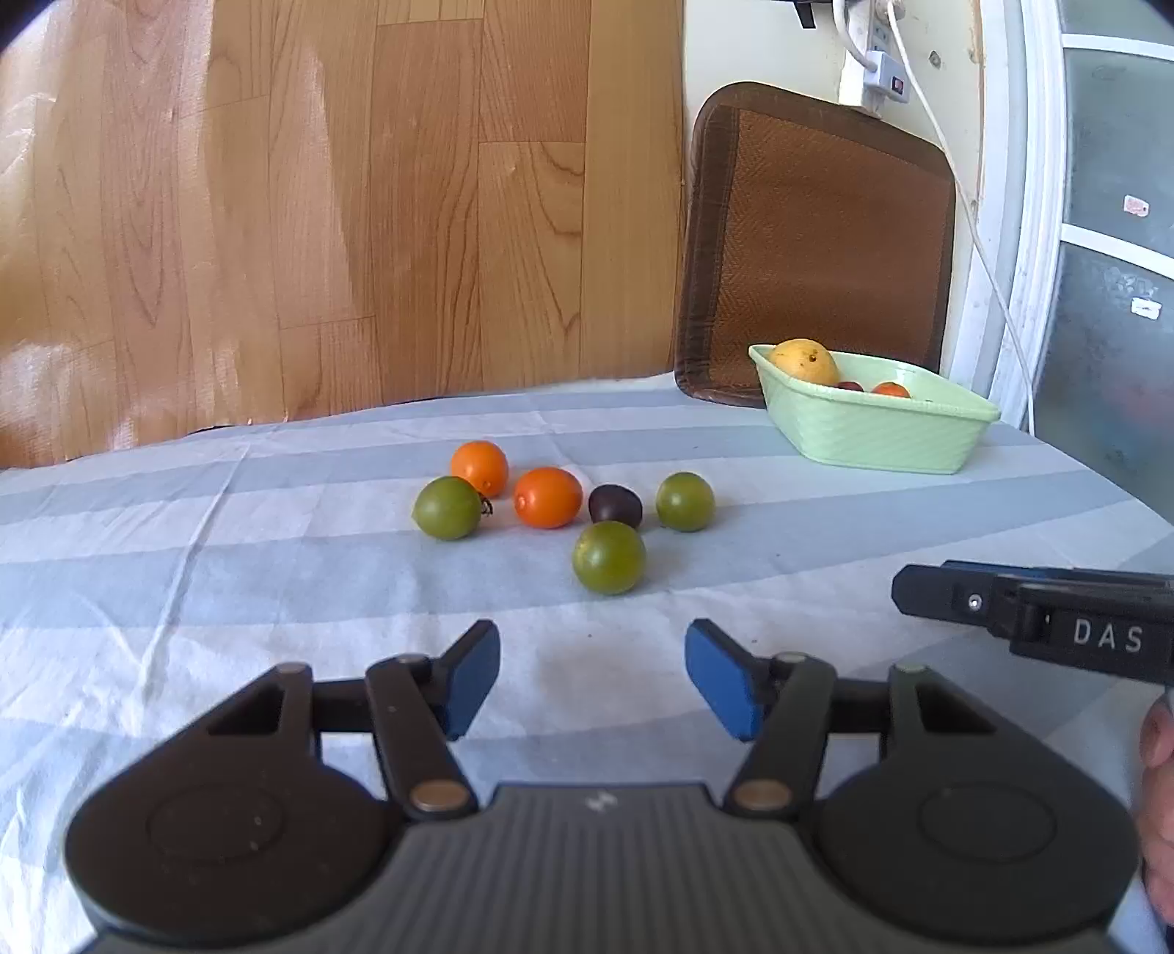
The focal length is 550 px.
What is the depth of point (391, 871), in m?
0.04
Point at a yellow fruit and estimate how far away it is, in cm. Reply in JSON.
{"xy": [805, 359], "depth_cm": 40.2}
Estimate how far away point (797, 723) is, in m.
0.07
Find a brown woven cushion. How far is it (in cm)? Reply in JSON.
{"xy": [821, 213], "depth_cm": 46.1}
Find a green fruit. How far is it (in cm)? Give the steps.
Position in the image: (609, 551)
Edges: (572, 558), (645, 558)
Apparent span = 645 - 572 = 73 px
Actual span ≈ 2.8 cm
Distance from the camera = focal length * actual span / apparent span = 550 * 2.8 / 73 = 21.1 cm
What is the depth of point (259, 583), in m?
0.21
